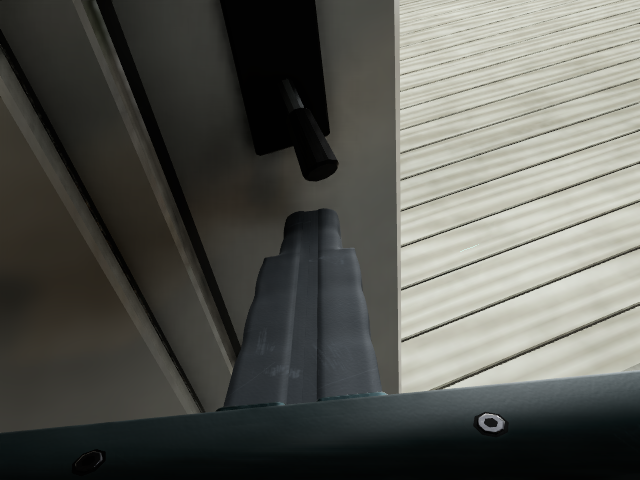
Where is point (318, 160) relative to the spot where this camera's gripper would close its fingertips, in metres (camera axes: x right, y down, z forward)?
(0.002, -0.028, -0.029)

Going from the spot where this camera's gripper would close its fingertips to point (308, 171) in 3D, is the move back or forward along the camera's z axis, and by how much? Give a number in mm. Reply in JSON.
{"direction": "back", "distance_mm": 27}

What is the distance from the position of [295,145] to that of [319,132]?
0.010 m

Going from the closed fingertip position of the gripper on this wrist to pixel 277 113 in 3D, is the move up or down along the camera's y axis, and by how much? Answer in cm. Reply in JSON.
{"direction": "up", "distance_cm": 5.2}

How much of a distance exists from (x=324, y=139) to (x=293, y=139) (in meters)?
0.012

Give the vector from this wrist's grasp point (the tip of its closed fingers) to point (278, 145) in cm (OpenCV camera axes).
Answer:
(-1.6, -4.0, 0.7)

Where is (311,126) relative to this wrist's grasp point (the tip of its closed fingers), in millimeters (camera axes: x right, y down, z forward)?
(-1, -42, -23)

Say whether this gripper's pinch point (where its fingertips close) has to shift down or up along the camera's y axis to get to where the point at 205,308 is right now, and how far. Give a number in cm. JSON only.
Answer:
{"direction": "down", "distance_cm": 3.4}

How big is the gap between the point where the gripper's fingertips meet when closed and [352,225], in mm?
61

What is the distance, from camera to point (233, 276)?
25.8cm

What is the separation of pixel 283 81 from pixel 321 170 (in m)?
0.042

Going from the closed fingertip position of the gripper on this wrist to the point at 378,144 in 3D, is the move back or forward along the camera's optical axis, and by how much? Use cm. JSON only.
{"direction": "forward", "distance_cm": 3.1}

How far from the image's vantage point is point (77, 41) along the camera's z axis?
14.5 centimetres

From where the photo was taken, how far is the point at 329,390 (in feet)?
0.313

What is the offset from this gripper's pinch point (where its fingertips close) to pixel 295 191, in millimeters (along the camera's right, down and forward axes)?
(-10, -22, 30)

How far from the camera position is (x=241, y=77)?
0.191 m

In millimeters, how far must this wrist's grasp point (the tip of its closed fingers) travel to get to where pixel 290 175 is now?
39

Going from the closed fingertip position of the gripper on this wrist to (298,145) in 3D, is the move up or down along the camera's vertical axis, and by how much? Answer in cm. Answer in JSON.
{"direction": "up", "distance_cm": 3.4}

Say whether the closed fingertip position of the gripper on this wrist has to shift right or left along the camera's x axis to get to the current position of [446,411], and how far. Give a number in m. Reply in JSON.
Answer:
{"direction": "right", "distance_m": 0.021}

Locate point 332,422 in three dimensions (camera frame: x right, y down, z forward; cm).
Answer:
(0.2, 2.7, 7.3)
